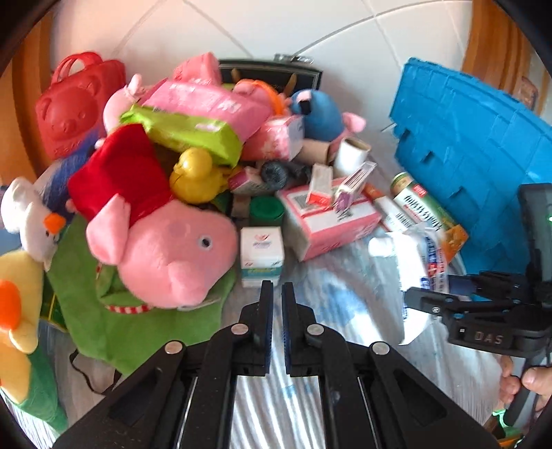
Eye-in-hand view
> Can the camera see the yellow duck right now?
yes
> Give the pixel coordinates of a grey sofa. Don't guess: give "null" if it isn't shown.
null
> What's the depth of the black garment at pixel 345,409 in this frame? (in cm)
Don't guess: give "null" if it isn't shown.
null
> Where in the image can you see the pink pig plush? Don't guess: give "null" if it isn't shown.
173,249
